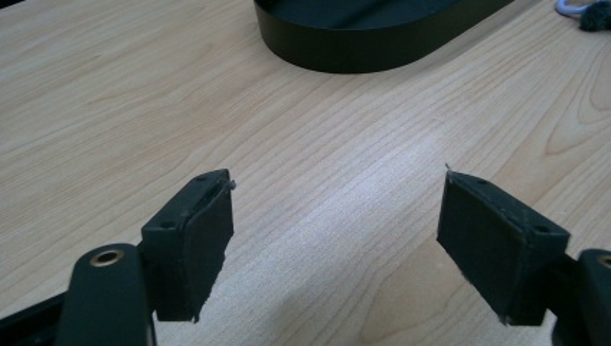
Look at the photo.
> Which is at a greater distance from the camera, the spot at column 482, row 283 or the spot at column 167, row 150?
the spot at column 167, row 150
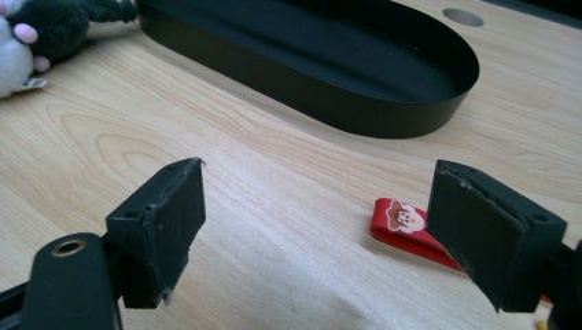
> Which is at a greater distance from the camera, the spot at column 419, row 84 or the spot at column 468, row 238?
the spot at column 419, row 84
